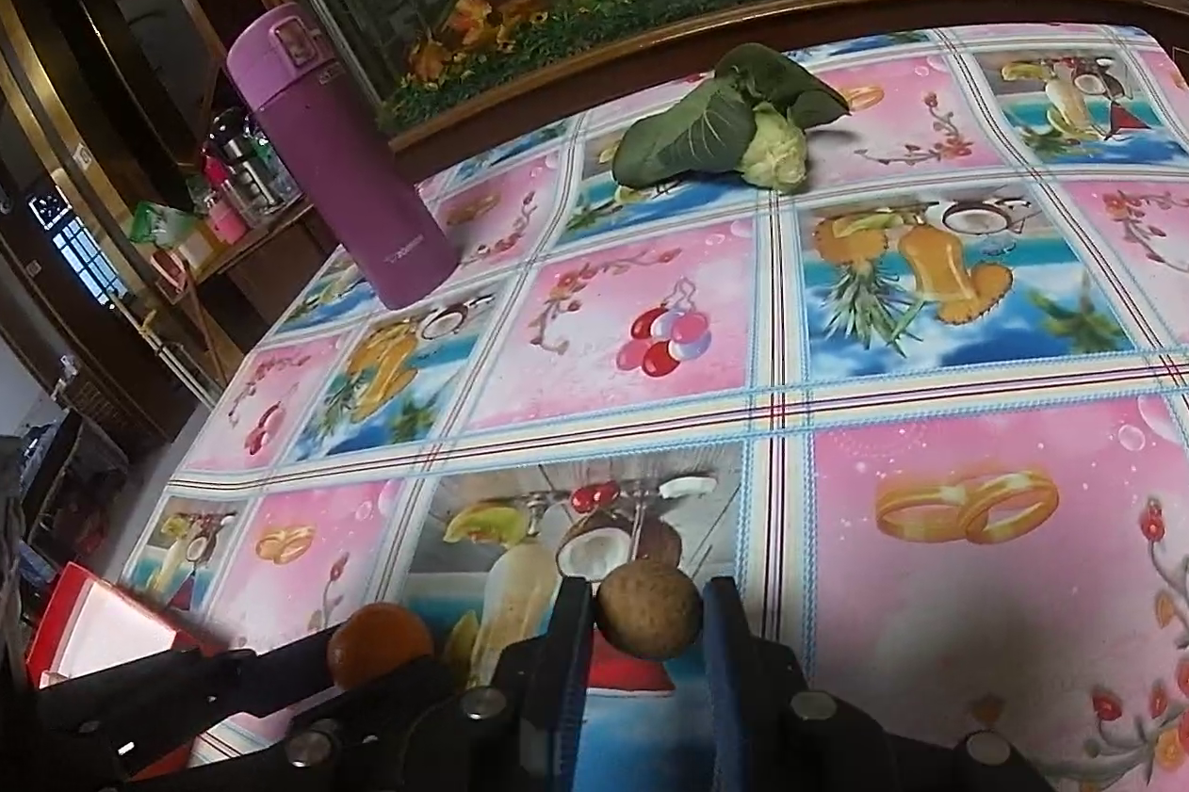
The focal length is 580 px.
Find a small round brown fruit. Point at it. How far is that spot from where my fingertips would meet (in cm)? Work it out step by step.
Where the fingertips would meet: pixel (647, 612), depth ≈ 12.9 cm
Small round brown fruit: pixel (647, 603), depth ≈ 11.4 cm
Ahead = object depth - fingertip depth = 11.4 - 12.9 = -1.5 cm
Right of the fingertips ≈ 0.0 cm
Down from the fingertips ≈ -0.6 cm
Distance = sqrt(ahead^2 + right^2 + down^2) = sqrt((-1.5)^2 + 0.0^2 + (-0.6)^2) = 1.6 cm
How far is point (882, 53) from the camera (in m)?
0.304
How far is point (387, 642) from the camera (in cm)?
15.5
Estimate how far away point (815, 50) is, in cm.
33.7
